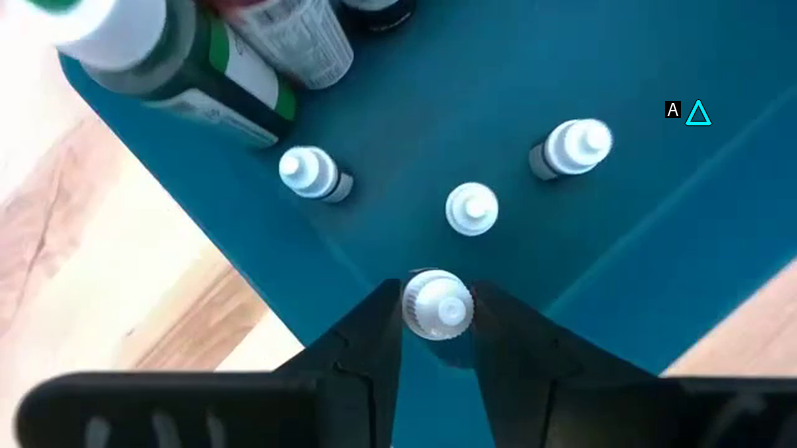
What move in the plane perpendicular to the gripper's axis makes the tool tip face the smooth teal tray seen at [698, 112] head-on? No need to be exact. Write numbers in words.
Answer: Eleven centimetres right / four centimetres up
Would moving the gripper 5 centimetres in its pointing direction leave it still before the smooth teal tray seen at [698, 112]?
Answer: Yes
